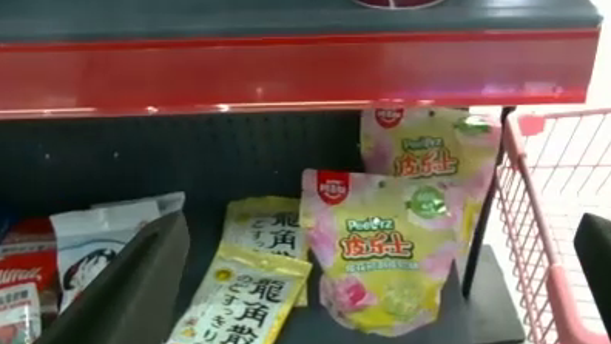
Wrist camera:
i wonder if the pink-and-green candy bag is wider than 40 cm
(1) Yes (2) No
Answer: (2)
